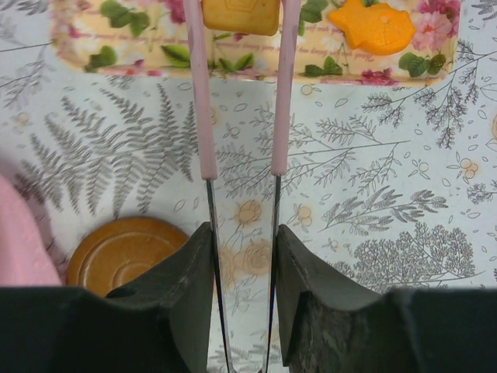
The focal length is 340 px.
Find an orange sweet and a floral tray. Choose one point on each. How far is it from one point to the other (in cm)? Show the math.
Orange sweet: at (377, 27), depth ~ 24.1 cm
Floral tray: at (116, 36), depth ~ 24.6 cm
Difference across the image ~ 19.0 cm
Depth difference = 24.6 - 24.1 = 0.5 cm
Total distance = sqrt(difference across the image**2 + depth difference**2) = sqrt(19.0**2 + 0.5**2) = 19.0 cm
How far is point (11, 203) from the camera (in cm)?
23.7
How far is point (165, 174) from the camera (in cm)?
26.2
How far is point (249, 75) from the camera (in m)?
0.244
